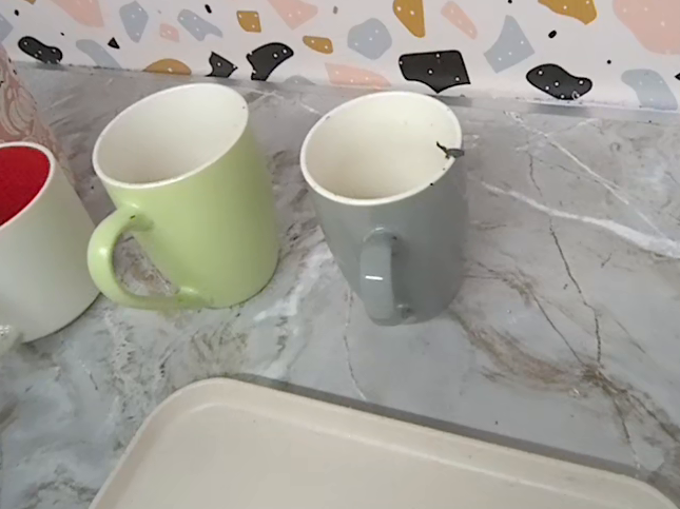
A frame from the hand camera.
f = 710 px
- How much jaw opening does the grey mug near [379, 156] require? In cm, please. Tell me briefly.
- Edge to edge, the grey mug near [379, 156] spans 7.0 cm.
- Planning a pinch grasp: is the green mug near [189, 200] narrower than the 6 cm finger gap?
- No.
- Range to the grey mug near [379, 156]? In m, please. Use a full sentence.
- From the viewpoint of this photo, the grey mug near [379, 156] is 0.386 m away.
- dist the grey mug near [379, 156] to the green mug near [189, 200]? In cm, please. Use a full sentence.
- The green mug near [189, 200] lies at a distance from the grey mug near [379, 156] of about 10.0 cm.
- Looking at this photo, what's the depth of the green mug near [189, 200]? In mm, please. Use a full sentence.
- The estimated depth of the green mug near [189, 200] from the camera is 358 mm.
